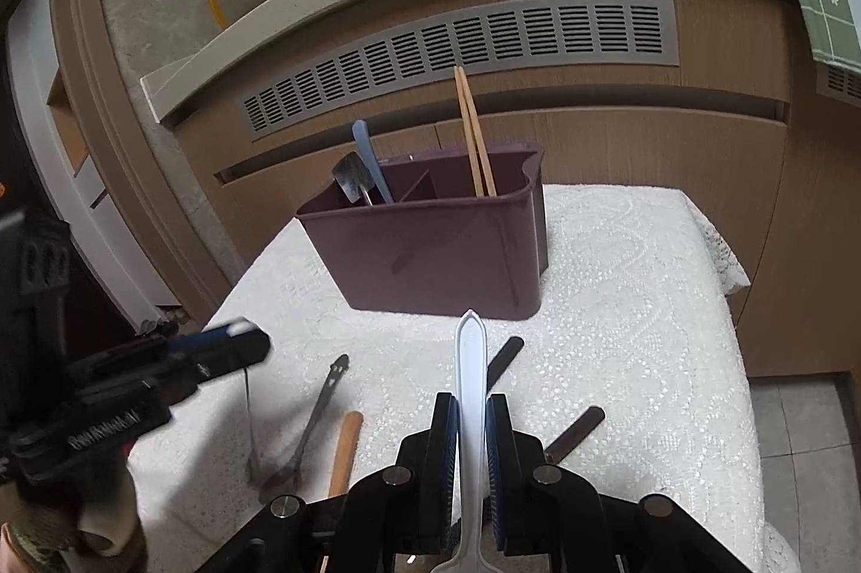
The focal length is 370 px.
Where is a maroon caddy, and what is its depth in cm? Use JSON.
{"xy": [437, 245], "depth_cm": 23.8}
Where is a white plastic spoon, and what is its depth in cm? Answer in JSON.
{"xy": [471, 440], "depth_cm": 11.9}
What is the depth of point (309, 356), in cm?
29.3
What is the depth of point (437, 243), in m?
0.237
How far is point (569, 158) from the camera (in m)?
0.391
